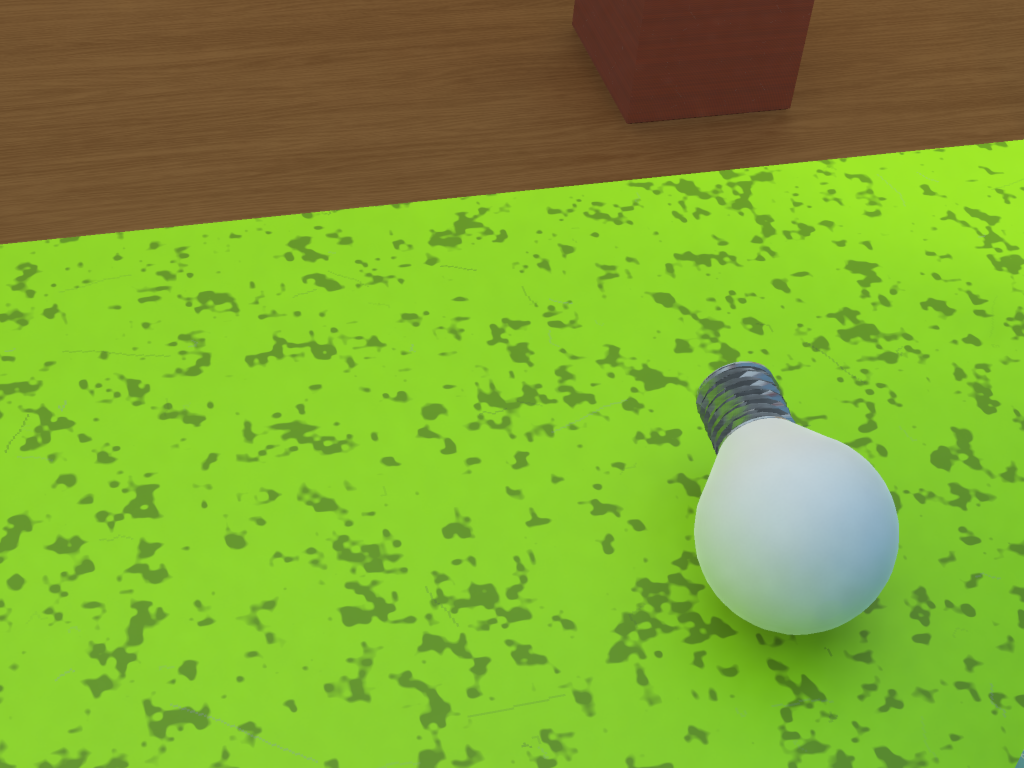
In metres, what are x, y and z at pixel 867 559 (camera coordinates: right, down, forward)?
(0.096, 0.047, 0.463)

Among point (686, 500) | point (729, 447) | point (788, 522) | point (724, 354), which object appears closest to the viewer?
point (788, 522)

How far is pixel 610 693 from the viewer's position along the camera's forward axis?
0.475m

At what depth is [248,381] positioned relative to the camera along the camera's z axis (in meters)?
0.555

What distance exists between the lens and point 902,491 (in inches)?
21.35

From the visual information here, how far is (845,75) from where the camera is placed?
7.506ft

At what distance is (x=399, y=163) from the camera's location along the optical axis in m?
2.063

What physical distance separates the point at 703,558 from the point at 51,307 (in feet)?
0.785

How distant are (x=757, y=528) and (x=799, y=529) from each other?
0.011m

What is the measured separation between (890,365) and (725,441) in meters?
0.110

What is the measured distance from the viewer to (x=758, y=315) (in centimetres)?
60.0

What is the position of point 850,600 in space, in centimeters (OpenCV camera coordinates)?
(9.2, 5.9, 46.6)

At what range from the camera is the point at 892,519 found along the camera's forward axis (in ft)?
1.550

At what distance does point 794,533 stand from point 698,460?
0.090 meters

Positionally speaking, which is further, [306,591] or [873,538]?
[306,591]

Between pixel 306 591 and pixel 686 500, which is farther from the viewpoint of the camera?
pixel 686 500

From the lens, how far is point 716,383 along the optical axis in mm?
517

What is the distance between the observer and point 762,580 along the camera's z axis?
1.520 ft

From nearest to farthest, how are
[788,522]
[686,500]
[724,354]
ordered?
[788,522] < [686,500] < [724,354]

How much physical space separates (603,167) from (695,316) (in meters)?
1.513

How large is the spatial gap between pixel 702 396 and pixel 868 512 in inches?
3.05

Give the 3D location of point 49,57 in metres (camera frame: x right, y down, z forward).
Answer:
(-0.583, -0.412, 2.169)

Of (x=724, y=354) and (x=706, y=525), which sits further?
(x=724, y=354)
